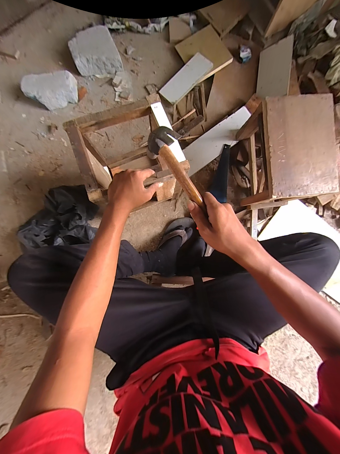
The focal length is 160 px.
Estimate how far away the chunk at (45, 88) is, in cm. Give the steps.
Endpoints: (21, 90), (78, 90)
Physical span ≈ 25.6 cm
Span in pixels = 78 − 21 = 57 px
Distance from the camera = focal length × physical span / span in pixels = 160 × 25.6 / 57 = 71.9 cm
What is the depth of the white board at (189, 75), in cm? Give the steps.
Endpoints: (206, 58), (165, 100)
Physical span ≈ 27.8 cm
Span in pixels = √((206 − 165)² + (100 − 58)²) = 59 px
Distance from the camera = focal length × physical span / span in pixels = 160 × 27.8 / 59 = 75.4 cm
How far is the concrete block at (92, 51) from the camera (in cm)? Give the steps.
Endpoints: (90, 27), (112, 77)
Physical span ≈ 25.2 cm
Span in pixels = √((112 − 90)² + (77 − 27)²) = 55 px
Distance from the camera = focal length × physical span / span in pixels = 160 × 25.2 / 55 = 73.3 cm
